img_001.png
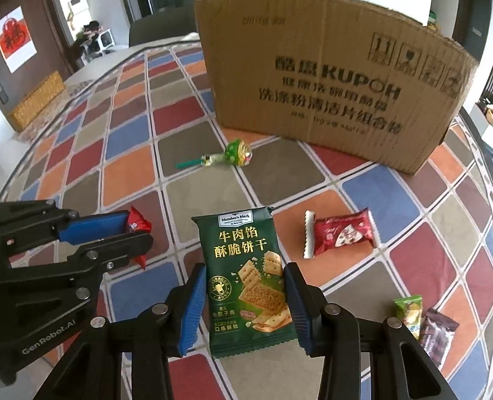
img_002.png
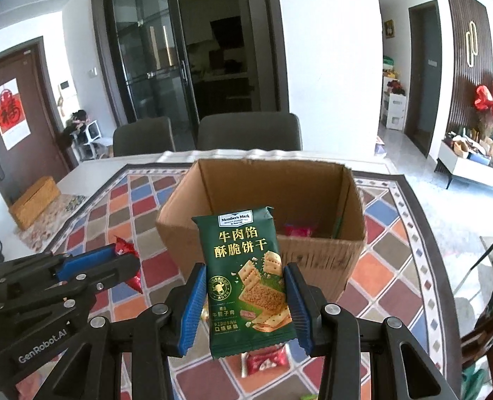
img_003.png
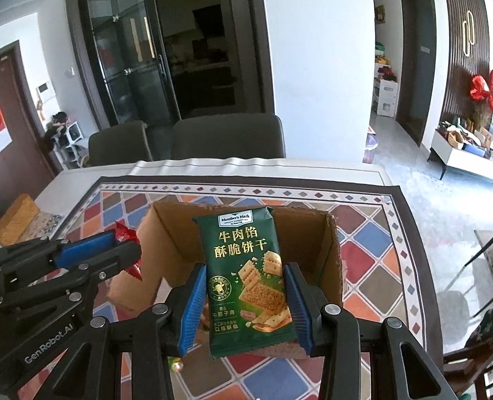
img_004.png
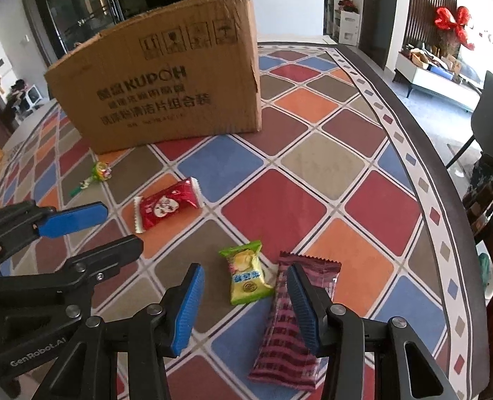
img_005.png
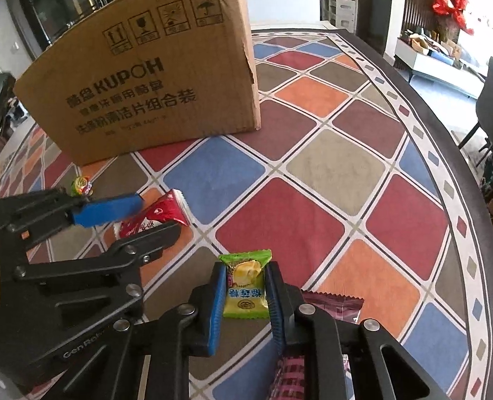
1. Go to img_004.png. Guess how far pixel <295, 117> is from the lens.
24.5 cm
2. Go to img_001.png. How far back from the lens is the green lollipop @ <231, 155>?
19.0 cm
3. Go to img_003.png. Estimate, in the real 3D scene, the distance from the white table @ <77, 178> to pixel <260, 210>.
97.4 cm
